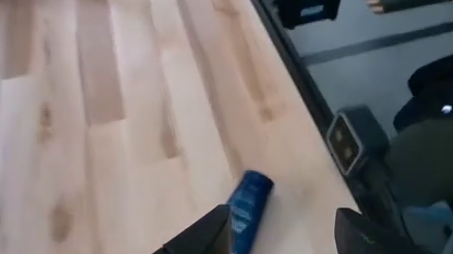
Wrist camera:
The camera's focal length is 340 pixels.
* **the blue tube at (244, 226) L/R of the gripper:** left
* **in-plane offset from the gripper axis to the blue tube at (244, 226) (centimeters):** 1.7 to the left and 7.7 down
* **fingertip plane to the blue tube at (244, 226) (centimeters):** 13.6
